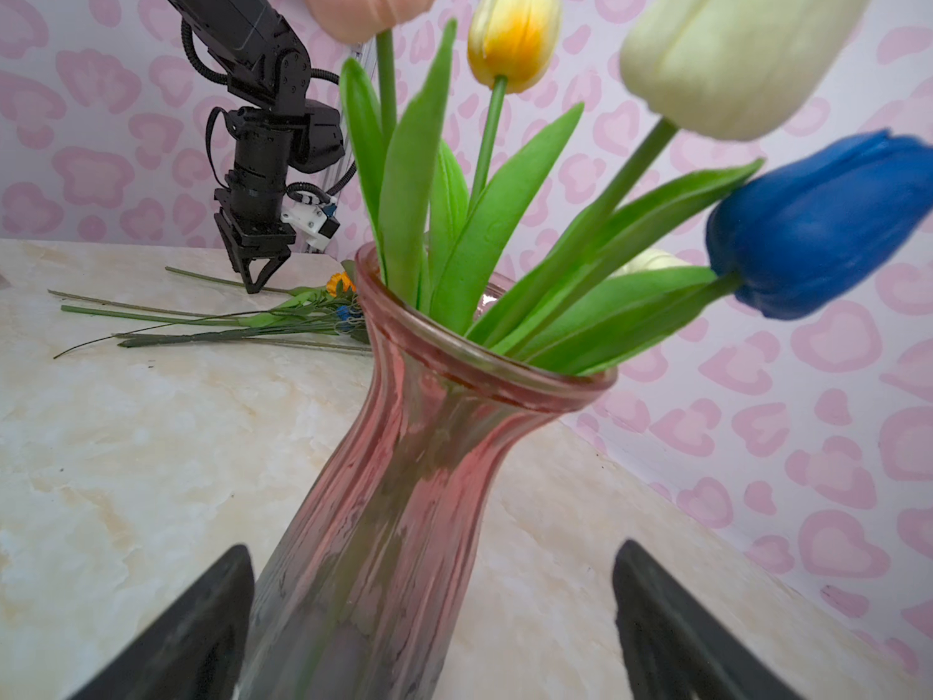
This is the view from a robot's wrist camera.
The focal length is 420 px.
Prompt: Compared with the right side of the image, does the left side show less or more of the blue tulip at pixel (x=818, y=220)?
Response: Less

Prompt: If a gradient fades the image to black at its bottom edge, which of the yellow tulip at pixel (x=519, y=12) or the blue tulip at pixel (x=818, y=220) would be dimmed more?
Response: The blue tulip

Prompt: Assuming the lens faces north, is the vase west or east of the yellow tulip at pixel (x=519, y=12)?
Response: West

Prompt: Suppose the yellow tulip at pixel (x=519, y=12) and the vase swapped positions. From the camera's view, which side of the vase would the yellow tulip at pixel (x=519, y=12) sit on, right or left?
Response: Left

